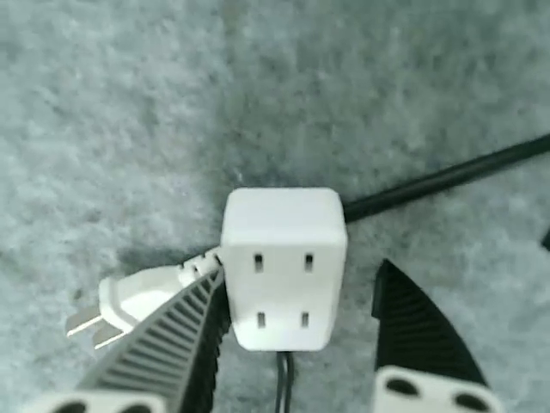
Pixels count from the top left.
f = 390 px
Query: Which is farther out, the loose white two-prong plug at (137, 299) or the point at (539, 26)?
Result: The loose white two-prong plug at (137, 299).
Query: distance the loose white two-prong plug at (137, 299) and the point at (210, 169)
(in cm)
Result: Approximately 4.7 cm.
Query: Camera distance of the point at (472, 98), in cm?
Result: Approximately 8.6 cm.
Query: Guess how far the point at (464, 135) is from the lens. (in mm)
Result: Approximately 91 mm.
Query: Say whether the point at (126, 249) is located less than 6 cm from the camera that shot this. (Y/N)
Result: N.
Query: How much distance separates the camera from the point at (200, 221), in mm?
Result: Approximately 111 mm.
